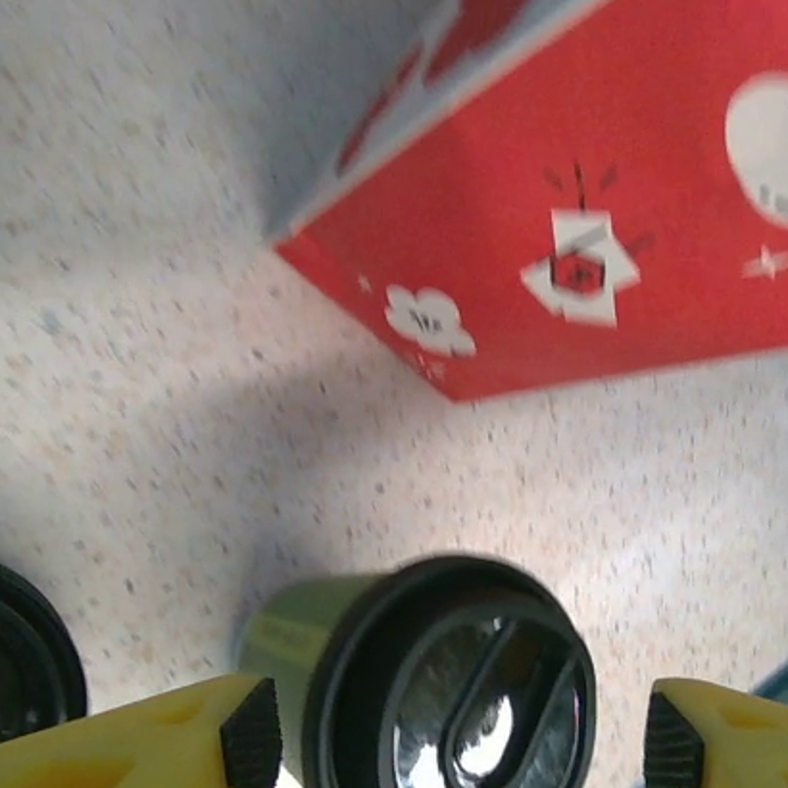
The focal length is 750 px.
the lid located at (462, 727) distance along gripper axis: 0.067 metres
